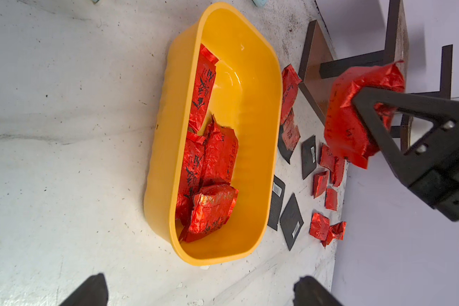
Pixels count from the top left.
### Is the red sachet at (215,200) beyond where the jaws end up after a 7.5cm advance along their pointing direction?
Yes

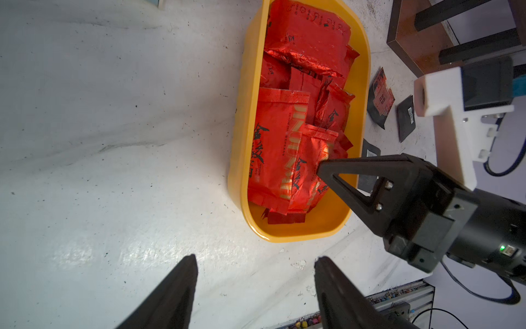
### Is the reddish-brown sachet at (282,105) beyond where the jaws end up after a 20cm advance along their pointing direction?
No

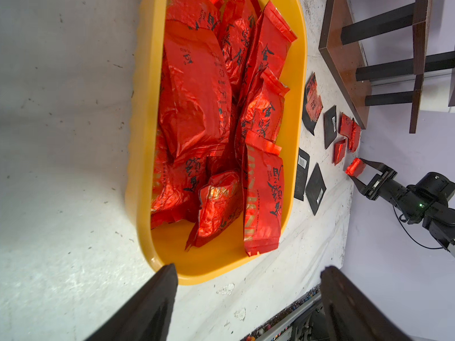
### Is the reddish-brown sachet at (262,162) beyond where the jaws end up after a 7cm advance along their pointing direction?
Yes

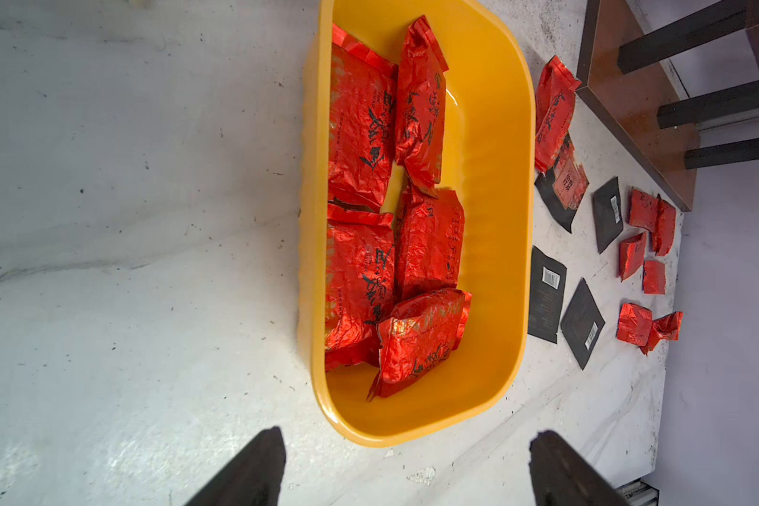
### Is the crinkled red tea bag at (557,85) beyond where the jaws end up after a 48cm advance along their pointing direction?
No

